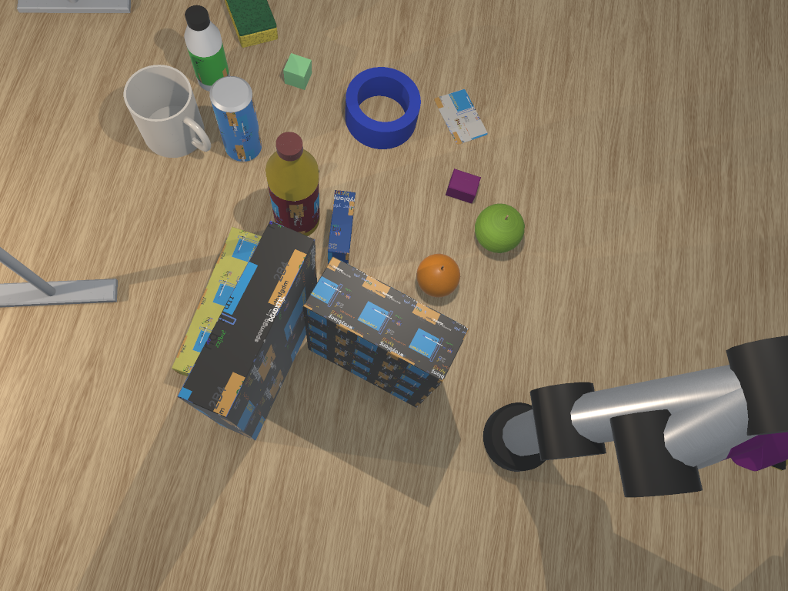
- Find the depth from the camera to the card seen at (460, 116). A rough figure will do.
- 987mm
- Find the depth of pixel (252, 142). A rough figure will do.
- 890mm
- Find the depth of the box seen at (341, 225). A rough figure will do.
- 841mm
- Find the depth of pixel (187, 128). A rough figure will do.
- 875mm
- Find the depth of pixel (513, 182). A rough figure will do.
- 963mm
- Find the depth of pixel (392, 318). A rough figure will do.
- 668mm
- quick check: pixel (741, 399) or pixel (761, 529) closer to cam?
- pixel (741, 399)
